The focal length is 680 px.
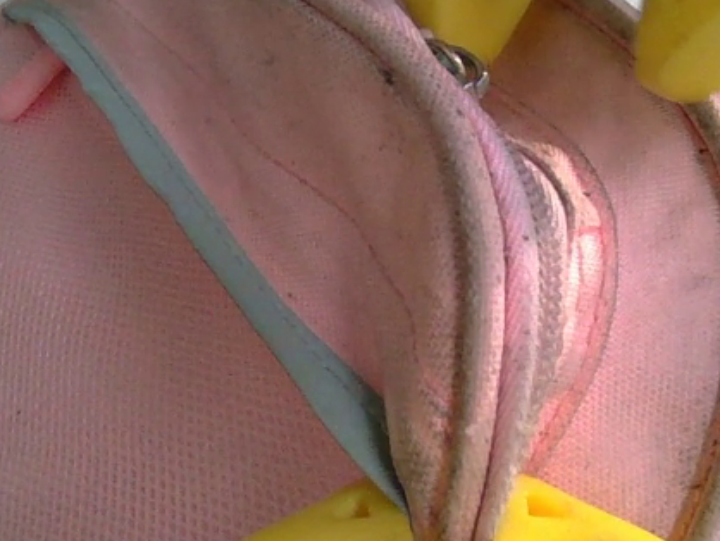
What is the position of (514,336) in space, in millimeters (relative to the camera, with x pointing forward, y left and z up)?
(72, -17, -7)

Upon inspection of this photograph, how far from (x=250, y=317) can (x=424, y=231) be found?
0.035 m

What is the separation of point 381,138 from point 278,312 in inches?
1.18

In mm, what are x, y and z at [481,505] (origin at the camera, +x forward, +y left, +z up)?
(72, -13, -25)

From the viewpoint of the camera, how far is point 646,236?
96 millimetres

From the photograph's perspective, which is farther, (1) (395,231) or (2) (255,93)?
(2) (255,93)

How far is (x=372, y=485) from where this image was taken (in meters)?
0.088

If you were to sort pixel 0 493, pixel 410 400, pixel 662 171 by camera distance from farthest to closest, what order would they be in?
1. pixel 0 493
2. pixel 662 171
3. pixel 410 400

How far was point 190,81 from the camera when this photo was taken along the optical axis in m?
0.126

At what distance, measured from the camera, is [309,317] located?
0.325 ft

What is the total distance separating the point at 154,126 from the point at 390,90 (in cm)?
6.0

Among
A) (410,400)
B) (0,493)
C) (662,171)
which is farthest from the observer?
(0,493)

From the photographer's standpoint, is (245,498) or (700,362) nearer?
(700,362)

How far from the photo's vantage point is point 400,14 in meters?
0.092

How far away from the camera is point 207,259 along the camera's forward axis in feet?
0.363

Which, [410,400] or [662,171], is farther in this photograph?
[662,171]

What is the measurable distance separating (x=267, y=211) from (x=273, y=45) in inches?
1.01

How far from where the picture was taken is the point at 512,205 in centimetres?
7.7

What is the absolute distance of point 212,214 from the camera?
11.4 cm

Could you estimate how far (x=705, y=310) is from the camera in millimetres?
92

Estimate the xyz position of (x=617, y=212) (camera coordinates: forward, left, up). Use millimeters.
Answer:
(98, -38, 9)

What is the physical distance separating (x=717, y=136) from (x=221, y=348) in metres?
0.087
